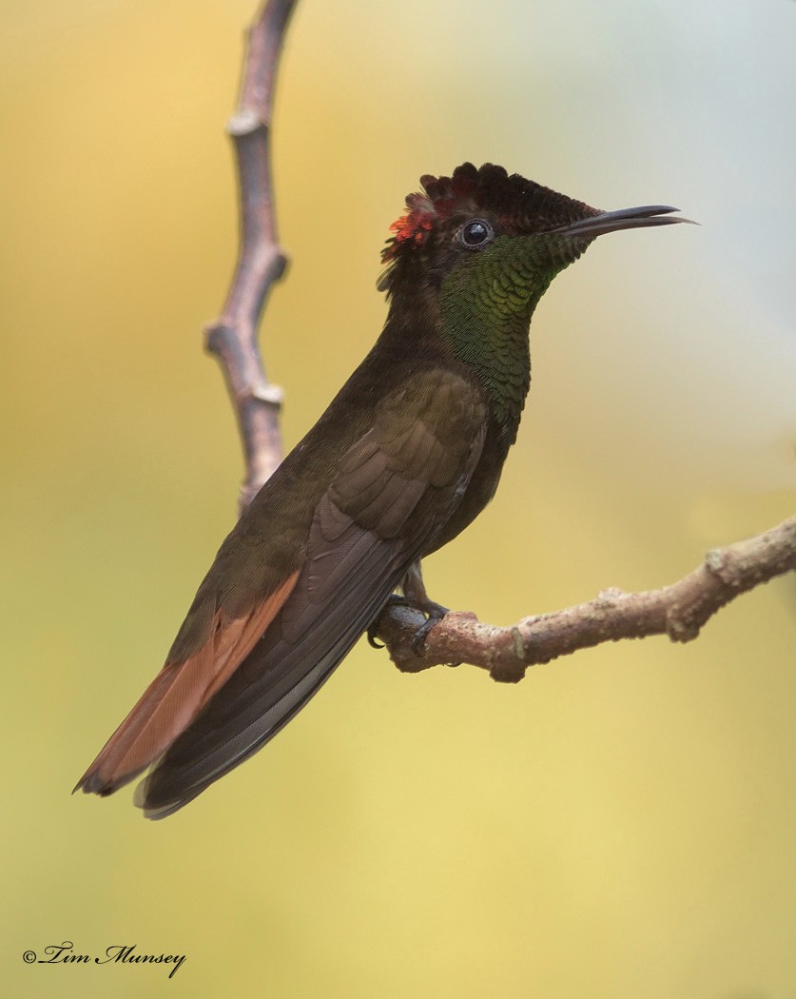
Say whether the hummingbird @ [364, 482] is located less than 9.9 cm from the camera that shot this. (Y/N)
N
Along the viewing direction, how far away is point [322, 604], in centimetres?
approx. 16.5 cm
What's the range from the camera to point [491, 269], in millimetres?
approx. 175 mm
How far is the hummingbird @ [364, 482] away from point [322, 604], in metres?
approx. 0.014 m
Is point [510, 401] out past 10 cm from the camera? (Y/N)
Y
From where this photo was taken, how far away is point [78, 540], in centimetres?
approx. 21.9 cm
